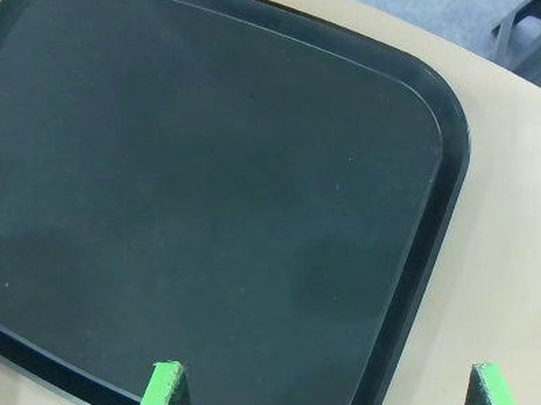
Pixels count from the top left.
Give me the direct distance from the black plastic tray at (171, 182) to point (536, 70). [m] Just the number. 0.963
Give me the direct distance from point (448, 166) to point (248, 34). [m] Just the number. 0.151
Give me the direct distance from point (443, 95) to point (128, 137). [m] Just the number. 0.196
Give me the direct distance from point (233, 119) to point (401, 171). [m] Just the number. 0.106
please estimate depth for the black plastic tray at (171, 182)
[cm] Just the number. 29.2
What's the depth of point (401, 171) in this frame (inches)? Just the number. 11.4
